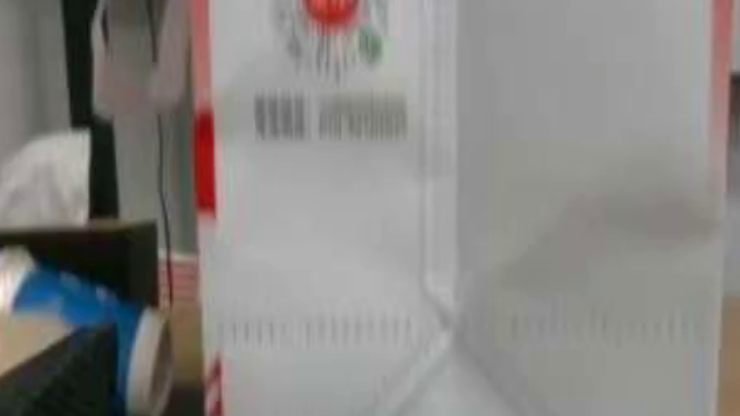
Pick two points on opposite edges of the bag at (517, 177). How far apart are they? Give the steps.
Actual size ≈ 18.0 cm
Opposite edges: (216, 177), (724, 177)
Size in the image = 724 - 216 = 508 px
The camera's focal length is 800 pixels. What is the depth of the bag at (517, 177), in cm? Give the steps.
Distance from the camera = focal length * actual size / size in the image = 800 * 18.0 / 508 = 28.3 cm
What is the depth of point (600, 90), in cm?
27.6
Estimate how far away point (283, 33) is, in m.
0.286
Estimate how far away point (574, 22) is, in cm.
27.5
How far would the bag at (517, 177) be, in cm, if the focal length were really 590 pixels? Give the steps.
Distance from the camera = focal length * actual size / size in the image = 590 * 18.0 / 508 = 20.9 cm
